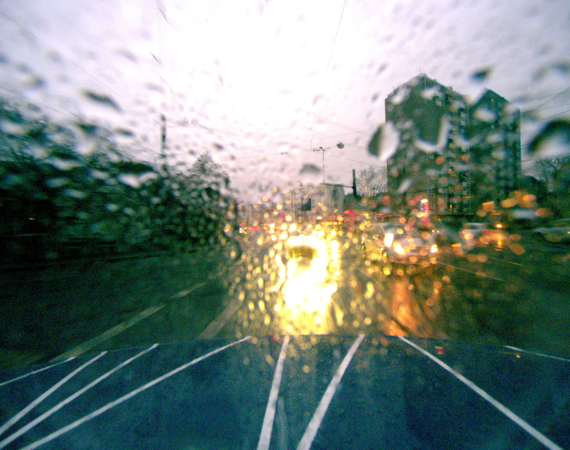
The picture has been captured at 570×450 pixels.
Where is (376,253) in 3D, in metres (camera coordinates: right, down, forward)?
(3.64, 1.11, 8.66)

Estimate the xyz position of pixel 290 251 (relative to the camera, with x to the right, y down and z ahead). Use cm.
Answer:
(34, 165, 1343)

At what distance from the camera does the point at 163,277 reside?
764 cm

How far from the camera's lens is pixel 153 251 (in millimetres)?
15340

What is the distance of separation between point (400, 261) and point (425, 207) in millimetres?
50727

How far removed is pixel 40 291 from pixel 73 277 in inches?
86.7

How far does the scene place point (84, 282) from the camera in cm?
736

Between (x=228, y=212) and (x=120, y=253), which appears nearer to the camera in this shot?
(x=120, y=253)

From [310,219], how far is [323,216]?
26.0ft

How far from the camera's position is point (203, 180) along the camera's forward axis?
20.4 meters

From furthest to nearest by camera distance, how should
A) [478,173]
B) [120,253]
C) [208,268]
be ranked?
[478,173]
[120,253]
[208,268]

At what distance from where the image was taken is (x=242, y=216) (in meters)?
24.6

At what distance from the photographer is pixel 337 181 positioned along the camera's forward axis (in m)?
35.8

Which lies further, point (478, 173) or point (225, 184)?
point (478, 173)

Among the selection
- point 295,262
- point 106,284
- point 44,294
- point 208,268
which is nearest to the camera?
point 44,294

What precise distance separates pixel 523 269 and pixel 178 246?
19049 mm

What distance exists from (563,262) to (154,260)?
19.2m

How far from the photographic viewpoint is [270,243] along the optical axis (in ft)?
72.2

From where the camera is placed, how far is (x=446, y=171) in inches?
2530

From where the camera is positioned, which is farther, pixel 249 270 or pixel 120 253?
pixel 120 253

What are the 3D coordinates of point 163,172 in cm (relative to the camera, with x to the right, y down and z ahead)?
(-937, -409, 1711)

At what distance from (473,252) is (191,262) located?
50.1 ft

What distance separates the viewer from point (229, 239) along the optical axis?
85.3ft
